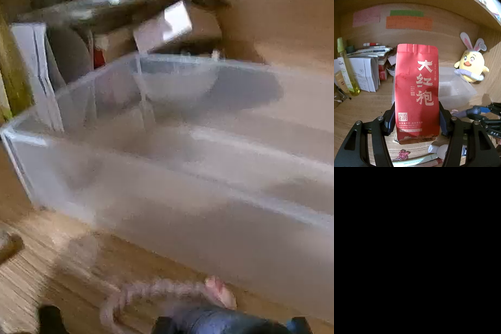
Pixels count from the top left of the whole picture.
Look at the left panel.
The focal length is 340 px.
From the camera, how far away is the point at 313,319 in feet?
0.501

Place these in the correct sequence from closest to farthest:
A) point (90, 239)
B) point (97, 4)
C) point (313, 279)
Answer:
point (313, 279) → point (90, 239) → point (97, 4)

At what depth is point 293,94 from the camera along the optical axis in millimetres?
255

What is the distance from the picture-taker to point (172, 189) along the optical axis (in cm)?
15.9

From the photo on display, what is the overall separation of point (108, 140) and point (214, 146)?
0.328 ft

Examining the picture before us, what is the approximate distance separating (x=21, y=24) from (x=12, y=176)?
0.573 feet

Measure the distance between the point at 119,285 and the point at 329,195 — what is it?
0.165 metres

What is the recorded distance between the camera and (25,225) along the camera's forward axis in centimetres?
26.0

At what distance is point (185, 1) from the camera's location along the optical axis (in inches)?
12.94

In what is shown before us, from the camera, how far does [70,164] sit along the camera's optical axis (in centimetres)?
20.1

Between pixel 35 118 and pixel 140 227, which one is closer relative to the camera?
pixel 140 227

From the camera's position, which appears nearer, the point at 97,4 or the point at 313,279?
the point at 313,279

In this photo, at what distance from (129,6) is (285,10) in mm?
167

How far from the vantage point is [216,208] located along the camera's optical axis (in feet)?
0.487

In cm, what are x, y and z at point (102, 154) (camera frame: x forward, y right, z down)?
(17.5, -3.4, -0.8)

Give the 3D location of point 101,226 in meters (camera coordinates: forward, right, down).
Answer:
(0.235, -0.048, 0.041)

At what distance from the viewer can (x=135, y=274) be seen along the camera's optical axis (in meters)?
0.200
